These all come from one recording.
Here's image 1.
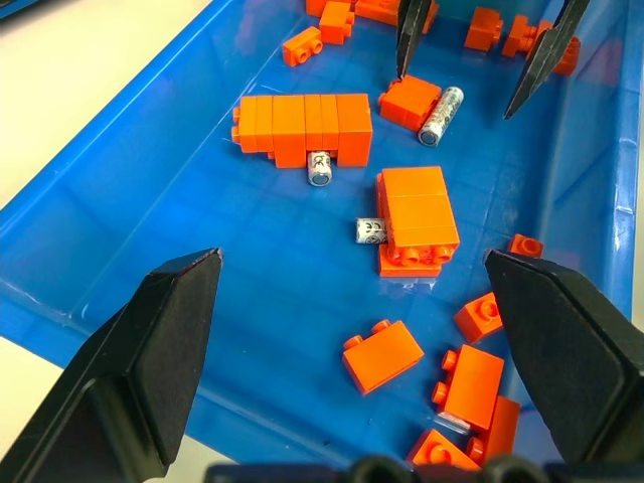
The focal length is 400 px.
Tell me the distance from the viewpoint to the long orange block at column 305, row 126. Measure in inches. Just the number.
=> 8.2
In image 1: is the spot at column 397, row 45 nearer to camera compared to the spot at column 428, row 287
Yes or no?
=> No
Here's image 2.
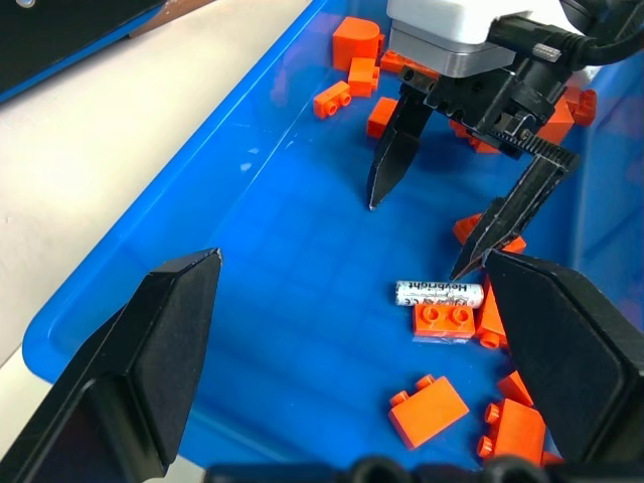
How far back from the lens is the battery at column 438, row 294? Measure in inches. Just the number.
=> 7.8
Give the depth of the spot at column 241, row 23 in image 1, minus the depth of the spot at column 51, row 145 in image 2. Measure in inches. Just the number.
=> -1.8
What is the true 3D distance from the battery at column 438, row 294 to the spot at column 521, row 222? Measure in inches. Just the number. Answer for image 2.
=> 2.0
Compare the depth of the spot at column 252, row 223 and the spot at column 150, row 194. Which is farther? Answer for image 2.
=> spot at column 252, row 223
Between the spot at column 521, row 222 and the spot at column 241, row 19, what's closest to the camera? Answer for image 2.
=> spot at column 521, row 222
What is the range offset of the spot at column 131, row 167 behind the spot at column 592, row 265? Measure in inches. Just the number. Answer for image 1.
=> 1.7
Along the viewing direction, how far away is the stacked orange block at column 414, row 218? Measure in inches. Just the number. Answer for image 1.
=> 7.2
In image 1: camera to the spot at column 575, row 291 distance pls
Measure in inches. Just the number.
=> 2.8
